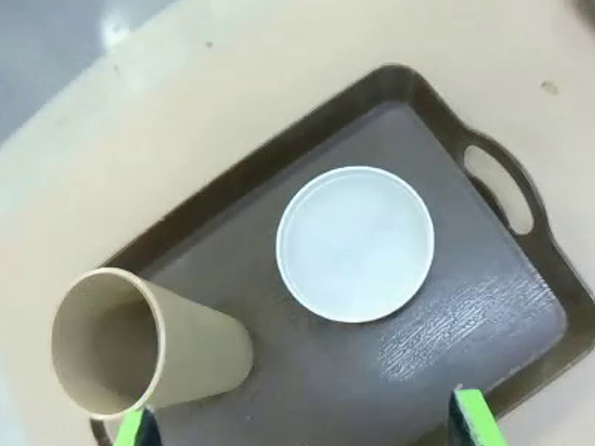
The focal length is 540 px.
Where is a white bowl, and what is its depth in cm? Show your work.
Position in the image: (356, 246)
Edges: (275, 244), (433, 244)
Size in pixels = 433 - 275 = 158 px
Actual size ≈ 11.3 cm
Depth = focal length * actual size / size in pixels = 540 * 11.3 / 158 = 38.6 cm
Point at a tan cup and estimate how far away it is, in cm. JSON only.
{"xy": [140, 347], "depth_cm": 37.9}
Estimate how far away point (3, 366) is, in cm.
48.4
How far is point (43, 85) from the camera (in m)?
1.62
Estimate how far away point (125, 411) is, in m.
0.28
